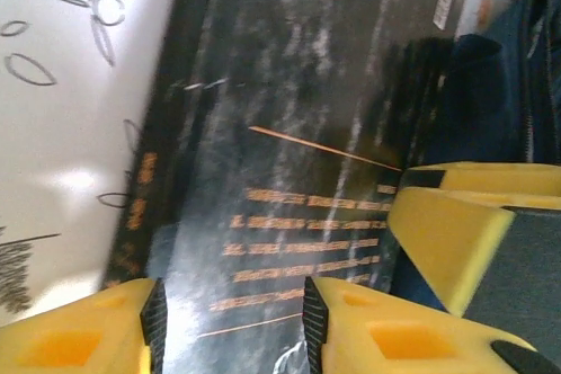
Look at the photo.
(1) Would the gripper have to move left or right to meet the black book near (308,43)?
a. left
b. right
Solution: b. right
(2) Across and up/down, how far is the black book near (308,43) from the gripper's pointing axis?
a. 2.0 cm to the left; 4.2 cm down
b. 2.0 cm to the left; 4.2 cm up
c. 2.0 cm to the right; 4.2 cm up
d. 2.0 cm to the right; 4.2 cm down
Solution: c. 2.0 cm to the right; 4.2 cm up
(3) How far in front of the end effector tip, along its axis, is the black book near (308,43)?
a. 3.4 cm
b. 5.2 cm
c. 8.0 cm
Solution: b. 5.2 cm
